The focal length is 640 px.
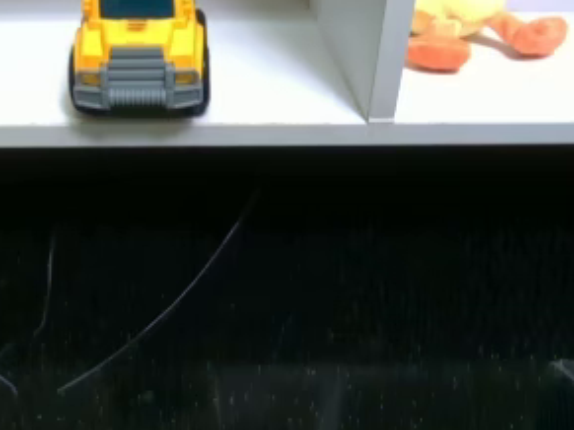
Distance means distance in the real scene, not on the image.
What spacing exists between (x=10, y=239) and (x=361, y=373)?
0.209 m

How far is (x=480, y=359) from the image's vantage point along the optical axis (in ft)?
1.031

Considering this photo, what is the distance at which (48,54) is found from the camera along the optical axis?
1.130 feet

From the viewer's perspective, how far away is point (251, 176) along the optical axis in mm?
426

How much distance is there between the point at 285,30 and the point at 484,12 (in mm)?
111

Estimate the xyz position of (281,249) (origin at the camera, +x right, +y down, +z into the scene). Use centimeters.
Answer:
(-0.5, 1.9, 36.9)

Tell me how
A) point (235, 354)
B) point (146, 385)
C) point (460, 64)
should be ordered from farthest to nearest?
point (460, 64), point (235, 354), point (146, 385)

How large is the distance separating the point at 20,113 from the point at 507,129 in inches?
8.94

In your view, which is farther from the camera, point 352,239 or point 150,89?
point 352,239

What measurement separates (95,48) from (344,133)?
120mm

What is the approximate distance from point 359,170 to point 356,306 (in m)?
0.132

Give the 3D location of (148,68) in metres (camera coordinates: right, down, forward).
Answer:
(-0.058, -0.061, 0.260)

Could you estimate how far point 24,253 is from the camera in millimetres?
345

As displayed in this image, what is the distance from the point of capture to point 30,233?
0.361 meters

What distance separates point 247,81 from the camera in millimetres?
329

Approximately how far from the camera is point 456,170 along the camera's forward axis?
1.476 feet

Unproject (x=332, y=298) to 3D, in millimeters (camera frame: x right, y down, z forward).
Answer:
(22, 43, 340)

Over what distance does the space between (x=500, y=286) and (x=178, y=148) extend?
18.5 centimetres

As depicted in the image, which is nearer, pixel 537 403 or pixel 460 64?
pixel 537 403

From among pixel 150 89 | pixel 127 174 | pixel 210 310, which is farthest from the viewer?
pixel 127 174

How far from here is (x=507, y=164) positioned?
0.465 metres

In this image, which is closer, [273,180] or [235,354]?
[235,354]

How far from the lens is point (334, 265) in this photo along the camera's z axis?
1.185ft
